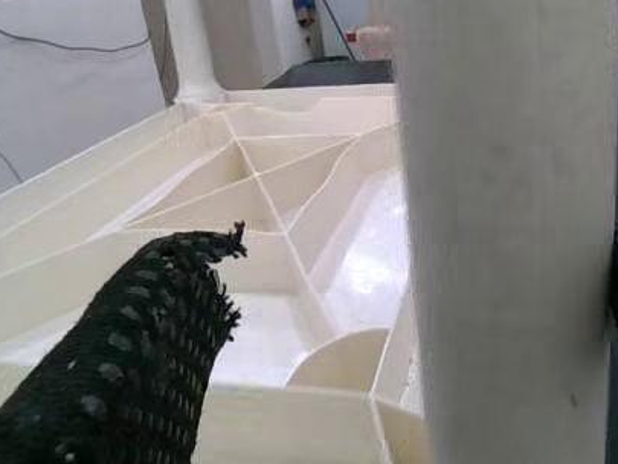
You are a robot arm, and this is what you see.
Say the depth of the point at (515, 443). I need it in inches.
3.6 in
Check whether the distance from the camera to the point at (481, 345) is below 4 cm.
no
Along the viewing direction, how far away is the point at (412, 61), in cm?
7.8 cm
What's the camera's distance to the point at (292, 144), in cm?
42.9 cm
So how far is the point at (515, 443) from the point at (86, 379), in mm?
61 mm
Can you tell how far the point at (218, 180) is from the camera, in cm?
42.3 cm
